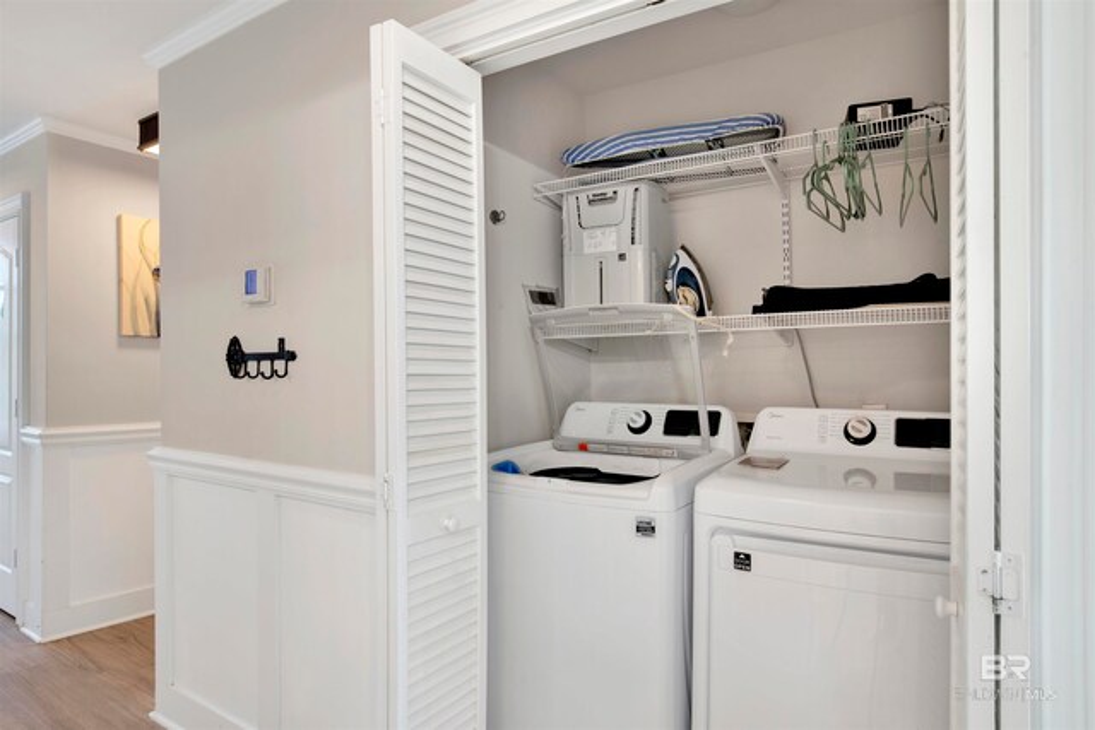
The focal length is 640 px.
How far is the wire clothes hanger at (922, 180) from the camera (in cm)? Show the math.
Opposite edges: (930, 117), (930, 217)
Real size across the line of sight ≈ 31.5 cm
Size in the image = 217 − 117 = 100 px
Distance from the camera = focal length × real size ÷ size in the image = 640 × 31.5 ÷ 100 = 201.6 cm
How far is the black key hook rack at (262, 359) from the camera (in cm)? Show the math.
Opposite edges: (224, 357), (297, 359)
Real size across the line of sight ≈ 22.5 cm
Size in the image = √((297 − 224)² + (359 − 357)²) = 73 px
Distance from the camera = focal length × real size ÷ size in the image = 640 × 22.5 ÷ 73 = 197.3 cm
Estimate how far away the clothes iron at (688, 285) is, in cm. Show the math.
Opposite edges: (680, 244), (703, 317)
Real size across the line of sight ≈ 27.0 cm
Size in the image = √((703 − 680)² + (317 − 244)²) = 77 px
Distance from the camera = focal length × real size ÷ size in the image = 640 × 27.0 ÷ 77 = 224.4 cm
